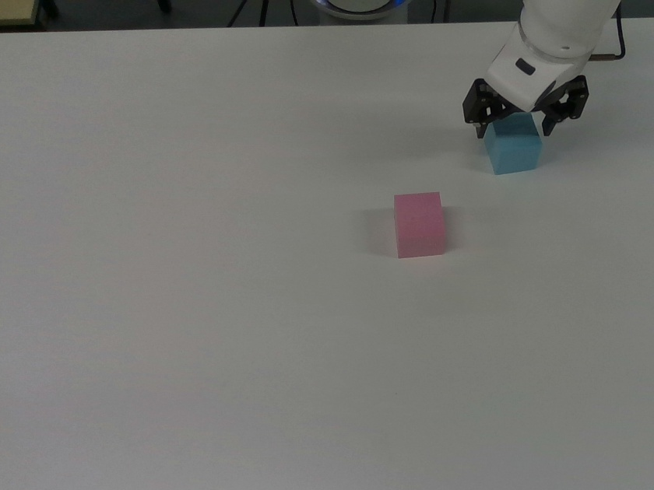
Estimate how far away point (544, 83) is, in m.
0.733
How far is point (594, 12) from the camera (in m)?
0.665
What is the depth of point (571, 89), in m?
0.858
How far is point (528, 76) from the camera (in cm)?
73.4
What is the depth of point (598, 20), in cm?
67.9
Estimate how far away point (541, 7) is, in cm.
68.5
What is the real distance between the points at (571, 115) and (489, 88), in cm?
13.0
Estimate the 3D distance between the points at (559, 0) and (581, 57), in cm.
9.0
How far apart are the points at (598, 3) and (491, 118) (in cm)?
24.8
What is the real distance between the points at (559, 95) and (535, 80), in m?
0.093
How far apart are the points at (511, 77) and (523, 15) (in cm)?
6.7
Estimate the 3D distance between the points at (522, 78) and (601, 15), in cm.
10.1
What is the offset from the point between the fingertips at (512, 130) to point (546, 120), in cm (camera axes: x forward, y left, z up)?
-0.8, -4.5, 1.1
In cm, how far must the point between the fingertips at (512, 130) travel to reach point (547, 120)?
4.8
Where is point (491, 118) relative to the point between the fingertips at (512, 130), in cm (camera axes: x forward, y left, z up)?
-5.8, 3.5, 0.2
